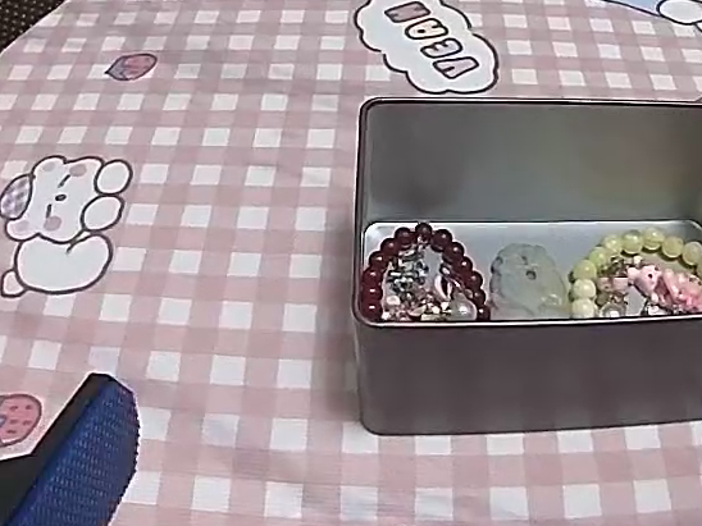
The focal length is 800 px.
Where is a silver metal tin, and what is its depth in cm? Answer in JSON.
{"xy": [556, 174], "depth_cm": 30.5}
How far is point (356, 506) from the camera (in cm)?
24.1
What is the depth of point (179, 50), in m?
0.405
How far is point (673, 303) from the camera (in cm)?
29.3
